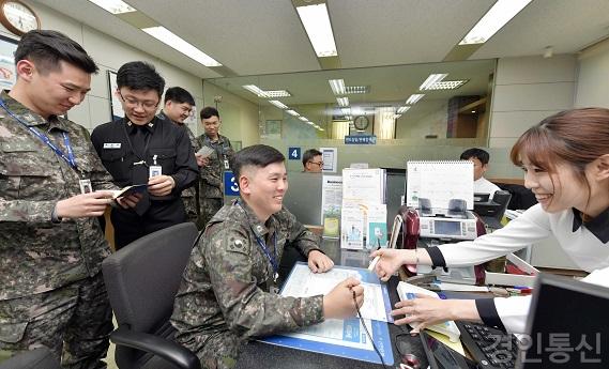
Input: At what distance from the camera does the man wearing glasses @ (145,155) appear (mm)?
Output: 1632 millimeters.
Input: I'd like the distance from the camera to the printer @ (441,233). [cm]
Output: 136.2 centimeters.
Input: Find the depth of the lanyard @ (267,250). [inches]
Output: 46.1 inches.
